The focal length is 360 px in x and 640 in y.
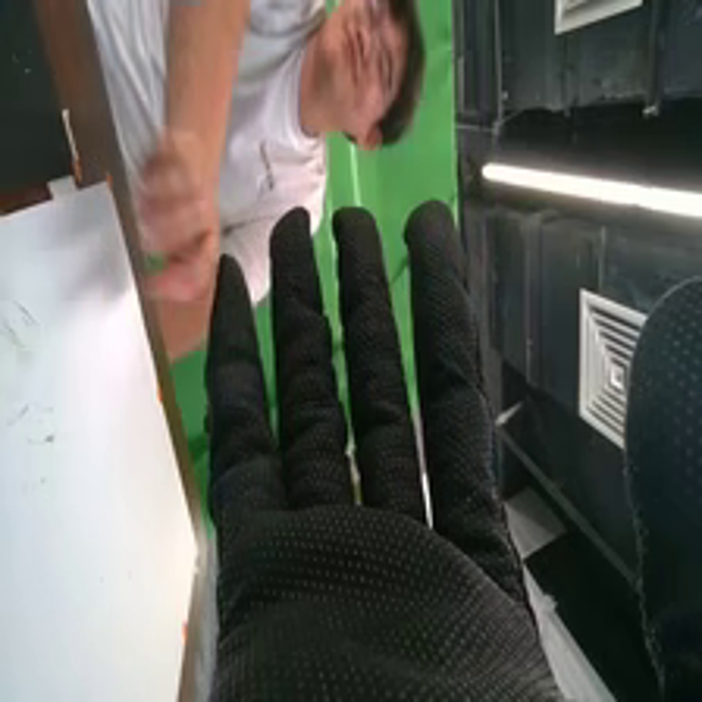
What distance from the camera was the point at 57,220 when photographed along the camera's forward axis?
268 mm

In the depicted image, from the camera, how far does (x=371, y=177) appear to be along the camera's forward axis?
133.2 cm

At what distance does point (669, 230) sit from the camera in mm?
1507

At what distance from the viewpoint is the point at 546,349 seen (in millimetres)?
2163

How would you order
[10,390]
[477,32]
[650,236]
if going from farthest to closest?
[477,32], [650,236], [10,390]

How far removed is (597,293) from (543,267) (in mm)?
309

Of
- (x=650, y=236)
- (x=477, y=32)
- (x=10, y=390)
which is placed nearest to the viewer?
(x=10, y=390)

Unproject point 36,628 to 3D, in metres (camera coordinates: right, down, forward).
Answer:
(-0.177, 0.087, 0.195)

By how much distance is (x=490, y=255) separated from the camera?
2422mm

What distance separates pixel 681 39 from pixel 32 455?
81.39 inches

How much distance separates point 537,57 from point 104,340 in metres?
2.20

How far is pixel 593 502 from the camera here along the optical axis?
92.59 inches

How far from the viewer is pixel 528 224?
211.7 centimetres

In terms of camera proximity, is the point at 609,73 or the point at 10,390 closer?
the point at 10,390

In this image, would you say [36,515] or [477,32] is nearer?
[36,515]

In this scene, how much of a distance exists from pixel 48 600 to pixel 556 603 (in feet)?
10.11

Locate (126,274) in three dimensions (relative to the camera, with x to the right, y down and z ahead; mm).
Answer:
(-244, -45, 377)

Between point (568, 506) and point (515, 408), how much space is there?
0.56 m

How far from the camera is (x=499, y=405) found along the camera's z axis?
9.862 feet

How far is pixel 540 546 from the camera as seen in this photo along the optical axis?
115.24 inches

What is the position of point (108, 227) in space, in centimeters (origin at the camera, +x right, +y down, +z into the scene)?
(-24.5, -6.8, 34.8)

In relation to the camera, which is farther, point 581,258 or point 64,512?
point 581,258

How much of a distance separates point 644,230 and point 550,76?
648 mm
